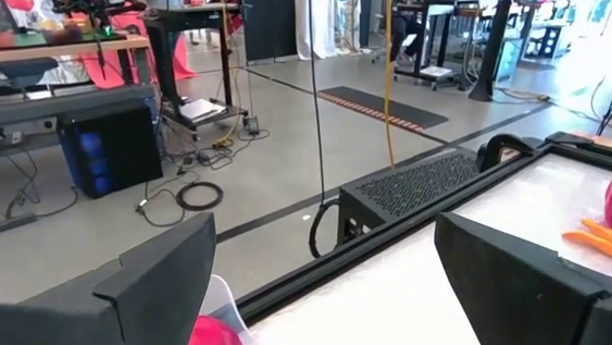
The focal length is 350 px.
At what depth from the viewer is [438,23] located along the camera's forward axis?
413.3cm

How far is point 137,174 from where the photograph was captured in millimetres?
2248

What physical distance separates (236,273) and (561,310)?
1.600 meters

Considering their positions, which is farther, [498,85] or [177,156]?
[498,85]

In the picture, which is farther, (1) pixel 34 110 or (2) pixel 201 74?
(2) pixel 201 74

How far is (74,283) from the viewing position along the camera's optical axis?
6.2 cm

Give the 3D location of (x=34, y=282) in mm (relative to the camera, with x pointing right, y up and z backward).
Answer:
(-1225, -495, -1526)

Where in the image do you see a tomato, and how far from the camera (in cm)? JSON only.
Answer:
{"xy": [211, 343], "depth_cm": 24.0}

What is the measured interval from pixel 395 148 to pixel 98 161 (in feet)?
6.662

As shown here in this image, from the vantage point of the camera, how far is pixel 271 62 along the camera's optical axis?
539.3 cm

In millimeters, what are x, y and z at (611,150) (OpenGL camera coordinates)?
(542, 39, -639)

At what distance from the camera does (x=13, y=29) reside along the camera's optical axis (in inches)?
83.02

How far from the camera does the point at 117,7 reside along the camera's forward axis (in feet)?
7.625

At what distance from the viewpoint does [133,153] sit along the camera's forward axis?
2183 millimetres

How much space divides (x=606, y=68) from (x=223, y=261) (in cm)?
524.4

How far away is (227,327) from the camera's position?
274mm

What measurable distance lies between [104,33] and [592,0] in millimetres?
5587

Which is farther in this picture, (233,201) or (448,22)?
(448,22)
